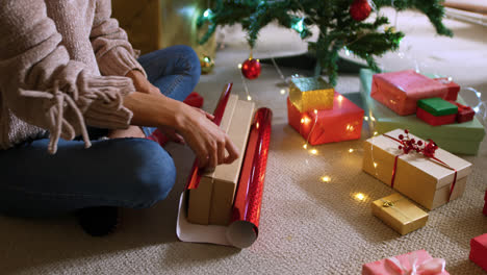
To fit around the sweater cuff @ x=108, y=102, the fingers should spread 11 centimeters.
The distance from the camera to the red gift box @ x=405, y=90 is 209 centimeters.
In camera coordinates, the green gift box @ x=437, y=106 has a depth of 202 centimeters.
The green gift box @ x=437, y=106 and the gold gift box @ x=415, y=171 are 33 centimeters apart.
